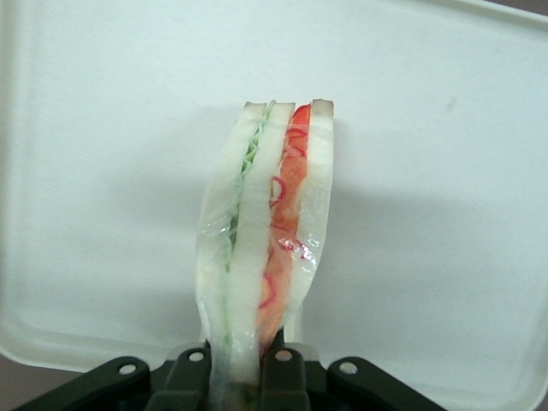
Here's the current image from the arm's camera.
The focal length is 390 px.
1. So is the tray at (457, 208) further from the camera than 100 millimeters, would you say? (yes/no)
Yes
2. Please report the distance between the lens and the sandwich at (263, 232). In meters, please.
0.135 meters
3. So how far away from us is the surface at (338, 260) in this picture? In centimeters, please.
25.1 centimeters
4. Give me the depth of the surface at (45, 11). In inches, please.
8.3 inches
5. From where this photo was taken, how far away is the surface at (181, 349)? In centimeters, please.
12.5 centimeters
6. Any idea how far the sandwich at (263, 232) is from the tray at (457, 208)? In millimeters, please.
166 millimeters
